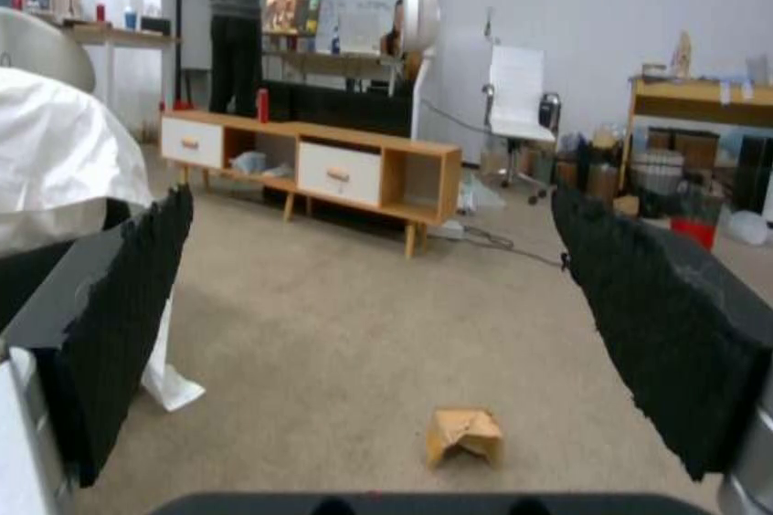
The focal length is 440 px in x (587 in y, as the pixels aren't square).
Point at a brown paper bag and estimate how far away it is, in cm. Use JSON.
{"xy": [467, 435], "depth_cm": 88.7}
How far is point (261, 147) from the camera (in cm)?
250.3
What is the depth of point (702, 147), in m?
3.562
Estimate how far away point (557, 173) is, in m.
3.983
